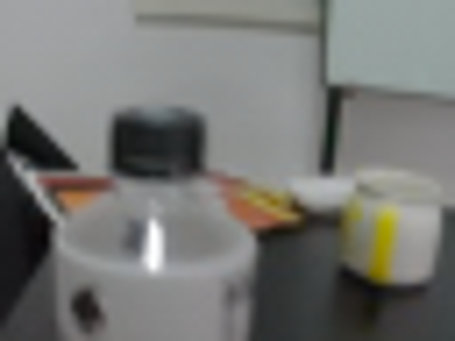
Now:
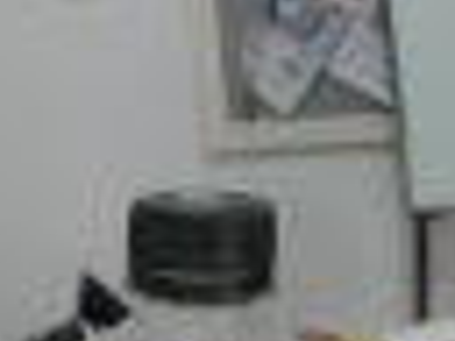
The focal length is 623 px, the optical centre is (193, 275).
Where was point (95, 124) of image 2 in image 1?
out of view
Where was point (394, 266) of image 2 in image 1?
[304, 142]
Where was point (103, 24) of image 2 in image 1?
out of view
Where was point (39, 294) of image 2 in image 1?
out of view
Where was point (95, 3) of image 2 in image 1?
out of view
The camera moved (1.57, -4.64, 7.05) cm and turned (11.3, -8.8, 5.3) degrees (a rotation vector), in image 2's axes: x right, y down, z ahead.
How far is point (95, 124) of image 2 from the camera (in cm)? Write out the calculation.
Match in image 1: out of view, so can't triangulate
Depth ≈ 141.8 cm
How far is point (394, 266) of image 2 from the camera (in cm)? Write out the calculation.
Match in image 1: (304, 142)
Lens distortion: too large to triangulate
Depth ≈ 137.8 cm
